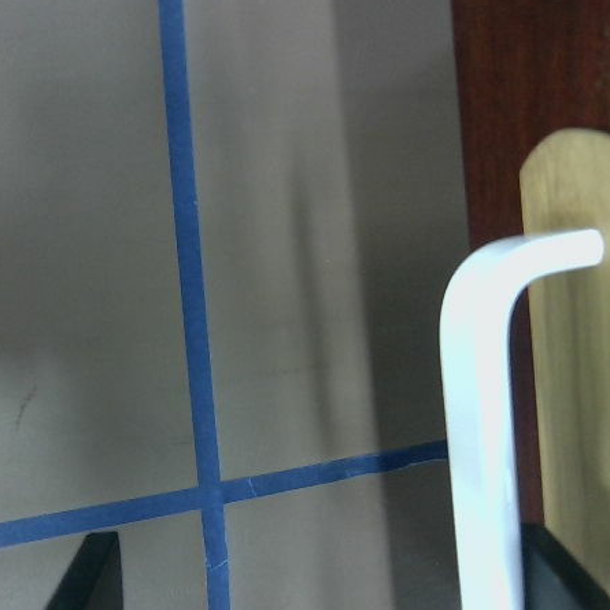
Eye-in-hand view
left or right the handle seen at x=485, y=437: right
